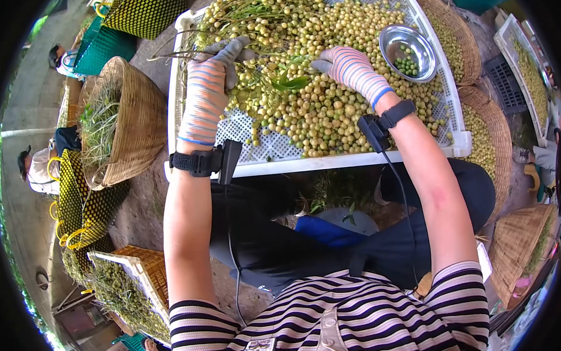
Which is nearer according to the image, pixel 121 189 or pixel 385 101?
pixel 385 101

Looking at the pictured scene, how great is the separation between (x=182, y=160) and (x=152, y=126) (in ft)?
2.01

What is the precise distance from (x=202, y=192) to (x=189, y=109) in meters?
0.12

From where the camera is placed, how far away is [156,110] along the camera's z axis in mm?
658

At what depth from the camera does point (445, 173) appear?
0.636 feet

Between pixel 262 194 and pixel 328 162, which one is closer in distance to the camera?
pixel 328 162

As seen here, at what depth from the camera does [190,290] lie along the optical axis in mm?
193

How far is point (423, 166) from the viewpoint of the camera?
21.8cm

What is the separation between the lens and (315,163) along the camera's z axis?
392 millimetres

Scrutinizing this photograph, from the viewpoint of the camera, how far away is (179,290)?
0.19 metres

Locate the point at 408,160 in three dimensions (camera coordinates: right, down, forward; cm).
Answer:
(19.8, -2.3, 24.6)

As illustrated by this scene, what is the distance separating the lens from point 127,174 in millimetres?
627

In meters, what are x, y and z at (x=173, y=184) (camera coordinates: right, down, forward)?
(-0.145, 0.012, 0.228)

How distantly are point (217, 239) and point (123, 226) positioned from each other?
50.86 inches

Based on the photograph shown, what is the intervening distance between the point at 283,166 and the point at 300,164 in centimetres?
3.8

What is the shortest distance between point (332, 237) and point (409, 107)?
417 millimetres

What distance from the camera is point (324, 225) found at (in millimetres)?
535

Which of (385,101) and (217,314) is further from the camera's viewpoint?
(385,101)

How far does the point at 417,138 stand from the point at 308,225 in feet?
1.30

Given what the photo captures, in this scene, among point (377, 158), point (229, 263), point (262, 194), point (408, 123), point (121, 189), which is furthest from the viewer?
point (121, 189)

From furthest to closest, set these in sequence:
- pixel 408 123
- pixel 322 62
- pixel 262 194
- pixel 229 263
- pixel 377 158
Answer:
pixel 262 194 > pixel 377 158 > pixel 229 263 > pixel 322 62 > pixel 408 123

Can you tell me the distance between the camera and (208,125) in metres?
0.23

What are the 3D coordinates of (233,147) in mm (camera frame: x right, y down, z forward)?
(-71, -42, 279)
